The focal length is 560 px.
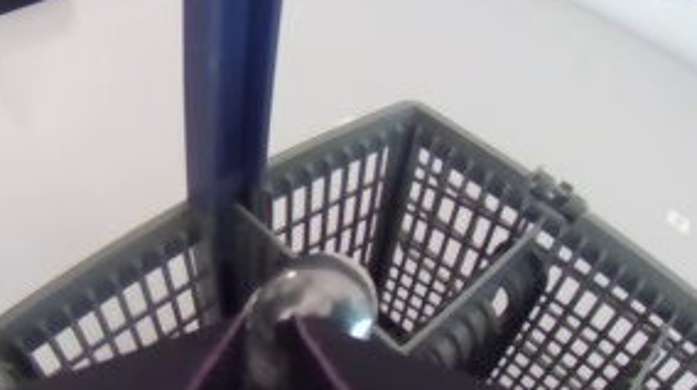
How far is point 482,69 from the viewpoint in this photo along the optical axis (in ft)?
1.446

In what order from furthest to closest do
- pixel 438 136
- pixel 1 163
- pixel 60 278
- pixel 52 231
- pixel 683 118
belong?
pixel 683 118 > pixel 1 163 > pixel 52 231 > pixel 438 136 > pixel 60 278

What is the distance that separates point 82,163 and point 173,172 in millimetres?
60

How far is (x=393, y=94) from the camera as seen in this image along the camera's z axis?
0.401 m

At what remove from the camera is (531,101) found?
41.6cm

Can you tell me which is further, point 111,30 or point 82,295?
point 111,30

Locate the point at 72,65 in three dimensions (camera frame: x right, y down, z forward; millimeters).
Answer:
(-217, -104, 396)

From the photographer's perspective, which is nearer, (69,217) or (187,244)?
(187,244)

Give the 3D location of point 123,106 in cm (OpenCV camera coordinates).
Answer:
(-15.5, -6.2, 36.3)

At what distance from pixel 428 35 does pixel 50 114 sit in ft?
1.044

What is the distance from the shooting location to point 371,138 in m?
0.167

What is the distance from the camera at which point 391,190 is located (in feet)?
0.604

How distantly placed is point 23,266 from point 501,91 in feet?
1.156

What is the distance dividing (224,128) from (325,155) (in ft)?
0.145

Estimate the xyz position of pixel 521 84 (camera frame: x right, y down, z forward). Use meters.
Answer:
(0.141, -0.088, 0.431)

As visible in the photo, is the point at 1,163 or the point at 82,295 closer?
the point at 82,295

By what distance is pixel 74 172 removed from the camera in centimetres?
31.0

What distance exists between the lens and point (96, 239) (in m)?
0.276

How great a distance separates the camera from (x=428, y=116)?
170mm

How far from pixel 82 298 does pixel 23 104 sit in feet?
0.999

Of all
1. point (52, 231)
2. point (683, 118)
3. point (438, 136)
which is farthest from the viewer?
point (683, 118)

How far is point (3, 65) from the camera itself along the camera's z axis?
0.391 m

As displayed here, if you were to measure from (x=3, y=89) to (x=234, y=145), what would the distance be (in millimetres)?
345
